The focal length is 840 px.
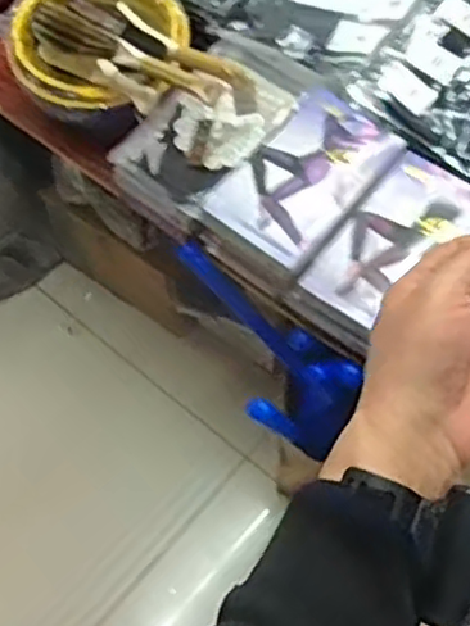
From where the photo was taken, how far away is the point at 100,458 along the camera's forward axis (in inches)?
66.44

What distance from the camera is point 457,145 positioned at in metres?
1.201

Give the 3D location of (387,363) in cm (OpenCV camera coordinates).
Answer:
(8.0, 2.7, 44.2)

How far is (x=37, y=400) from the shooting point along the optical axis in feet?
5.704

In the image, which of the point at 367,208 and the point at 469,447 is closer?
the point at 469,447

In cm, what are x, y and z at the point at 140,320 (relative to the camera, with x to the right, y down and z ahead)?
(-20.0, 1.6, 175.7)

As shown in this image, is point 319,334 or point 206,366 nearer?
point 319,334

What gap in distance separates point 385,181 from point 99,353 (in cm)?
80.2

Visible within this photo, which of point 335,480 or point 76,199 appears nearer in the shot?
point 335,480

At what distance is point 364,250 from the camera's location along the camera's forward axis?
1144 mm

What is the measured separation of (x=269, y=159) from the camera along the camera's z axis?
3.913 feet

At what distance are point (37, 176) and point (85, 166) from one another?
0.293 metres

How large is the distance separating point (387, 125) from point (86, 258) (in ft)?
2.514

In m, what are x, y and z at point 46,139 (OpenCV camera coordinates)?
(-0.312, -0.287, 1.385)

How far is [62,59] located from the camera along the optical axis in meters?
1.322

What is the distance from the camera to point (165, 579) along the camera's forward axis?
156.7cm

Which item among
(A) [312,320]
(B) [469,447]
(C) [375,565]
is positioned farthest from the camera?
(A) [312,320]

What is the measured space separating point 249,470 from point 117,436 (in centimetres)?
28.8

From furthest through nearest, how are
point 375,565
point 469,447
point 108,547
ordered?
1. point 108,547
2. point 469,447
3. point 375,565

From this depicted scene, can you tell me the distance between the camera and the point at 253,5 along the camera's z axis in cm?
138.5

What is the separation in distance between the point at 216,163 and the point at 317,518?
90.7 cm

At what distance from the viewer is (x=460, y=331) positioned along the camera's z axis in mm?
442

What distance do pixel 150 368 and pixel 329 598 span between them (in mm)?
1351
